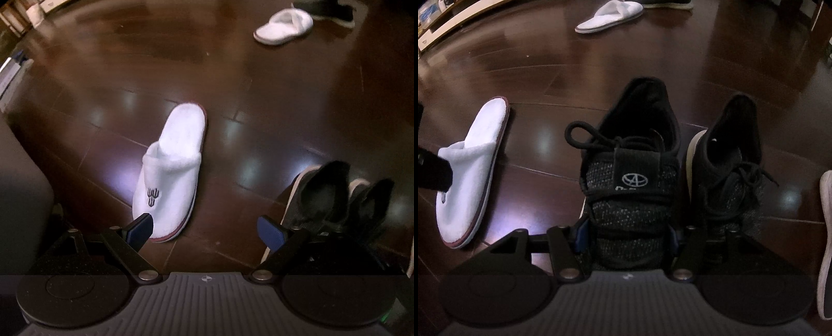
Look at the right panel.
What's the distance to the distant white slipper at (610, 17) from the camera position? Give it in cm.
Roughly 41.7 cm from the viewpoint.
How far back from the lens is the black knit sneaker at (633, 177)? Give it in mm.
Roughly 121 mm.
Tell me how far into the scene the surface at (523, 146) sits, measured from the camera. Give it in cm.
Approximately 27.2 cm.
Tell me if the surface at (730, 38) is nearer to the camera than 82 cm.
yep
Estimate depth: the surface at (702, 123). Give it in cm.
It's roughly 27.5 cm from the lens.
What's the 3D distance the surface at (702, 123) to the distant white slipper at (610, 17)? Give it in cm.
My estimate is 42.5 cm.
